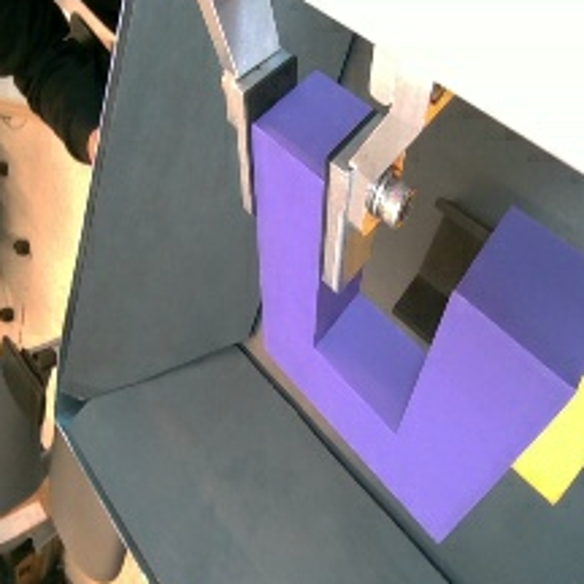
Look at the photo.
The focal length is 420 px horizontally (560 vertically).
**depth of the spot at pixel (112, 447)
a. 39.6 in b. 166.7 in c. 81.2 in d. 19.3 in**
d

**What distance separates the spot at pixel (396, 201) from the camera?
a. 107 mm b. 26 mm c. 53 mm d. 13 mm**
a

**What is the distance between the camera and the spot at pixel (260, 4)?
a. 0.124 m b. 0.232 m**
a

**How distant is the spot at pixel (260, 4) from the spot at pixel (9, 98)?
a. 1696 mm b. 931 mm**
a

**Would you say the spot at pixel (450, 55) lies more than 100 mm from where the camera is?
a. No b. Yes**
a

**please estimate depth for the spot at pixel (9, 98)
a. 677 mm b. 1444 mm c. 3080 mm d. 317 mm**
b

